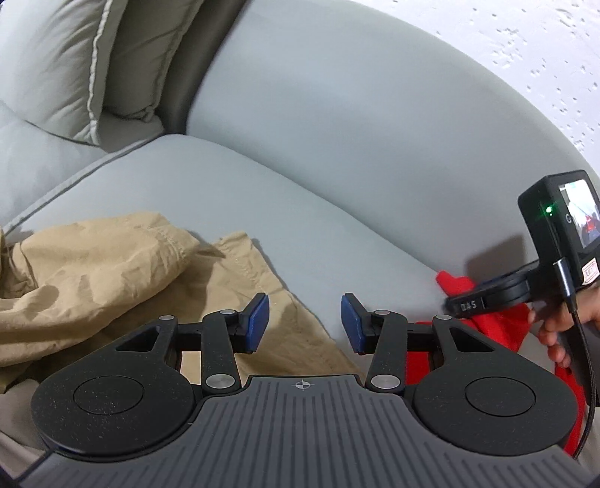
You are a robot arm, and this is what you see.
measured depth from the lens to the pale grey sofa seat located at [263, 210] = 286 mm
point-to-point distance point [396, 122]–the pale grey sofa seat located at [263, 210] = 188 mm
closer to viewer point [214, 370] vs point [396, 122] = point [214, 370]
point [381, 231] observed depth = 348 mm
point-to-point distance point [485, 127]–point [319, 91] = 212 mm
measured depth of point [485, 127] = 274 mm
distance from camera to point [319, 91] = 320 mm
